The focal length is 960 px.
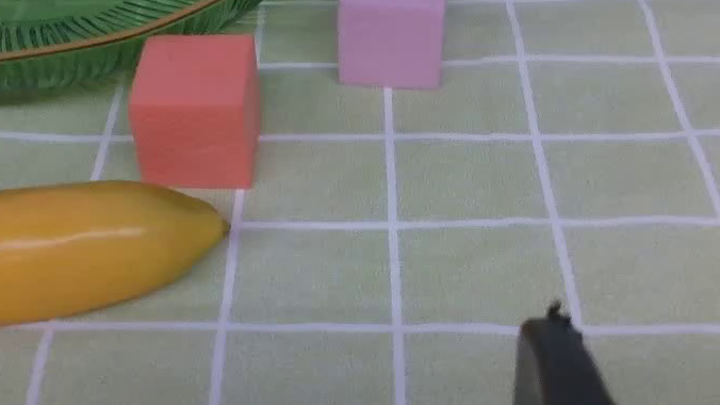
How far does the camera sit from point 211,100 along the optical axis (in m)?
0.28

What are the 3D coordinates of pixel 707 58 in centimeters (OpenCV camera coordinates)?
(12.0, -5.0, 34.5)

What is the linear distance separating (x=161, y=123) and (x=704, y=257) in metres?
0.16

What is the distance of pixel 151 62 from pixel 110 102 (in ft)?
0.17

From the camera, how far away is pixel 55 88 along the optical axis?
34.1 cm

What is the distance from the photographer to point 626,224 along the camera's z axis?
0.29 m

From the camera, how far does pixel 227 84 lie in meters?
0.28

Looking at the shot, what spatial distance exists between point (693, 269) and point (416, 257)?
77 mm

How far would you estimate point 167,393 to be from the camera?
0.838 ft

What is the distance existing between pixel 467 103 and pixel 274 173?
7.2 cm

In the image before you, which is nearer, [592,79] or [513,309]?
[513,309]

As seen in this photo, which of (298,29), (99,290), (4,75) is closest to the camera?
(99,290)

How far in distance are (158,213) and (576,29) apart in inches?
7.03

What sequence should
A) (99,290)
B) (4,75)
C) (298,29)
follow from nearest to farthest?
(99,290) → (4,75) → (298,29)

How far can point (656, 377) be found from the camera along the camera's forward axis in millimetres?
259

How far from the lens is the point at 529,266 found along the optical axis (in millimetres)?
283

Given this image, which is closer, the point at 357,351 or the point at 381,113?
the point at 357,351

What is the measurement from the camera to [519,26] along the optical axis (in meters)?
0.36

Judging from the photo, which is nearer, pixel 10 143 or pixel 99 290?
pixel 99 290

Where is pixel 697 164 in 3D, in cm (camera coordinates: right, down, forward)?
(10.4, -1.2, 31.1)

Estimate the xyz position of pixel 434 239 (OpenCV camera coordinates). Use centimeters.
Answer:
(2.2, 1.1, 29.1)

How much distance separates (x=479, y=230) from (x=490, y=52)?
0.282 ft

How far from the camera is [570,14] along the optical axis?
14.41 inches
